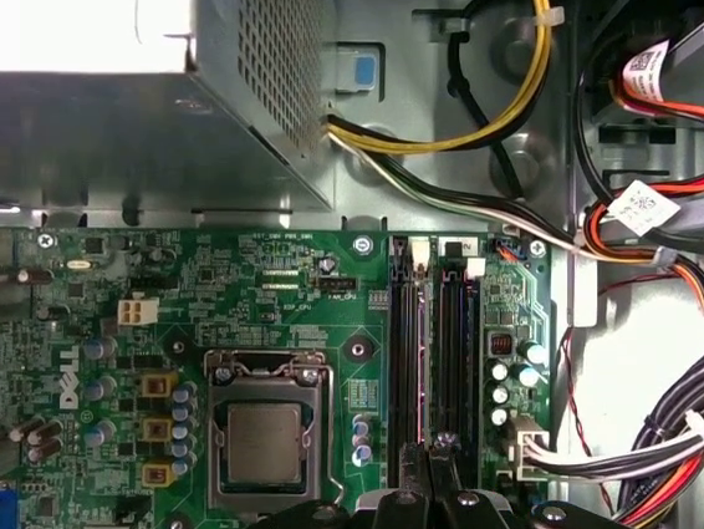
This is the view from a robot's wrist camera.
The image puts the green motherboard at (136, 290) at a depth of 0.205 metres.
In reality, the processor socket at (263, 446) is 0.030 metres wide.
